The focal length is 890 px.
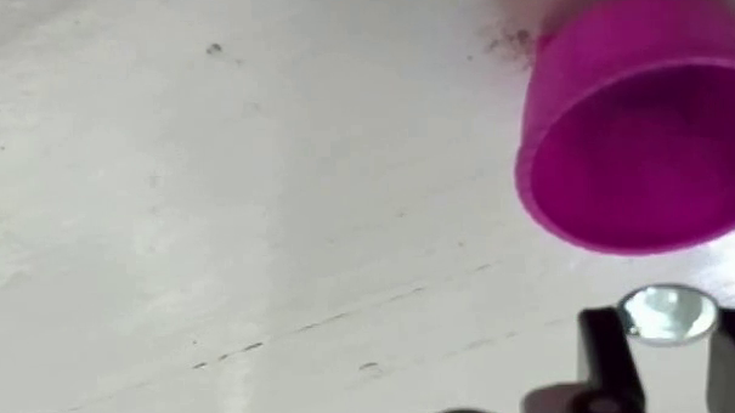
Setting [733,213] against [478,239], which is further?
[478,239]

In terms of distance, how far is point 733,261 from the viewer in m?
0.251

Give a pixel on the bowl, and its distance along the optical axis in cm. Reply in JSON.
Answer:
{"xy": [670, 153], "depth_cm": 19.9}

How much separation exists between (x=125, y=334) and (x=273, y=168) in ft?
0.294

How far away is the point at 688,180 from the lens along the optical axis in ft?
0.649

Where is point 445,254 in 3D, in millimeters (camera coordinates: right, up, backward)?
(22, -13, -248)

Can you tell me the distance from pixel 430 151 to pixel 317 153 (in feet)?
0.088

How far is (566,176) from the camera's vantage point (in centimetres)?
19.1

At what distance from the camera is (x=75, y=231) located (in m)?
0.240

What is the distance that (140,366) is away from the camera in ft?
0.962

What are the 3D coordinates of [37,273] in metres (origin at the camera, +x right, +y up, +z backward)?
(-0.087, -0.018, -0.254)

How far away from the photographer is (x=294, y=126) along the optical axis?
8.25 inches

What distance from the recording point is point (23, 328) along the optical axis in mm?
276

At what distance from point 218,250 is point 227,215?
0.052 feet

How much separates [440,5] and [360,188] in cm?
6.0

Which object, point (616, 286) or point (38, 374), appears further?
point (38, 374)

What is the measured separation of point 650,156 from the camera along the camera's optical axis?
20.0cm
